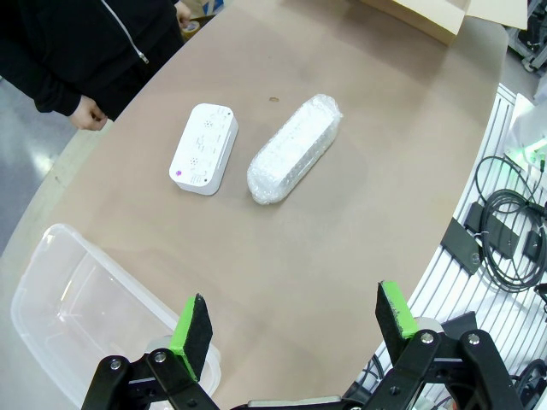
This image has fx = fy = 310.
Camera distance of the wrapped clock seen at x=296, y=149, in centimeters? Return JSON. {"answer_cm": 40.4}
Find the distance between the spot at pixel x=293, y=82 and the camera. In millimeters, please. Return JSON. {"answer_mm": 516}
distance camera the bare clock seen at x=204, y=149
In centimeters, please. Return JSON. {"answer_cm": 44.5}
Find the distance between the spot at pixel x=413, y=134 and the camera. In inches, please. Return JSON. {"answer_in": 18.9}
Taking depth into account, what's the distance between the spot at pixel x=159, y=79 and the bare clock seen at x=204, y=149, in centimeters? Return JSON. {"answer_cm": 22.6}
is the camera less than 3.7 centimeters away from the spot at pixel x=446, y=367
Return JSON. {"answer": false}
